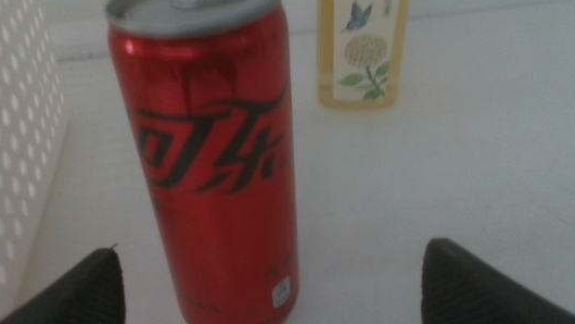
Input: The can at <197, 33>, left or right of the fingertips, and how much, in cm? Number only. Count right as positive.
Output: -1.9
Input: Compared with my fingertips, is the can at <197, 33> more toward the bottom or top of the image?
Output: top
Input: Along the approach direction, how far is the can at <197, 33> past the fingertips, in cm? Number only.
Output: 3.0
